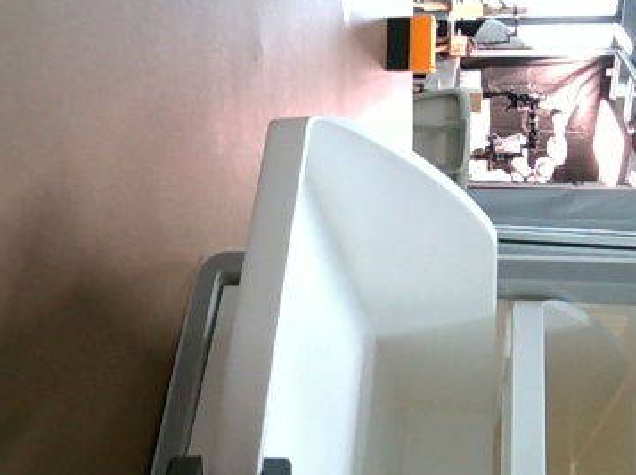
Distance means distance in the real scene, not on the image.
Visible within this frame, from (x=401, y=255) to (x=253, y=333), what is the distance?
12.3cm

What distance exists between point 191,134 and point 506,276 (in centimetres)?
15.4

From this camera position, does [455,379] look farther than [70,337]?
Yes

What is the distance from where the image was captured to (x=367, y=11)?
2.700ft

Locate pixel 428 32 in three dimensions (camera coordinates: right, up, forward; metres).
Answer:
(0.153, 0.287, 0.976)

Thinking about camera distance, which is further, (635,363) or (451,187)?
(635,363)

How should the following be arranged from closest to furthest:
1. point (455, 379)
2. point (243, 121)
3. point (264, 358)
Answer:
point (264, 358) → point (455, 379) → point (243, 121)

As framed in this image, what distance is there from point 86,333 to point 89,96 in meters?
0.08

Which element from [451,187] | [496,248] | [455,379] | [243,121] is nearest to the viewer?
[451,187]

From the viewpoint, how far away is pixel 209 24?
32.9 centimetres

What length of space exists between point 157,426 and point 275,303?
15.3 cm

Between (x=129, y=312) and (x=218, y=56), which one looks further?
(x=218, y=56)

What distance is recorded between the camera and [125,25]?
0.811 ft

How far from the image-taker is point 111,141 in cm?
24.2

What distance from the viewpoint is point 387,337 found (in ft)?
1.05

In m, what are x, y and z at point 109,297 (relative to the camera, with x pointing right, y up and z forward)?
(-0.076, -0.022, 0.246)

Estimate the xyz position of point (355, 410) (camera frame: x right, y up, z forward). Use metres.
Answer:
(0.016, -0.076, 0.305)

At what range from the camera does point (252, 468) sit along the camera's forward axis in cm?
14.7

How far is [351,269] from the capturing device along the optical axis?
28.3 cm

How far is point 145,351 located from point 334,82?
0.42 m

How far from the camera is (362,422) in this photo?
0.31 m

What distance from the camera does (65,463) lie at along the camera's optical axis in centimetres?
22.2

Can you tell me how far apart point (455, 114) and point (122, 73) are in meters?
1.78
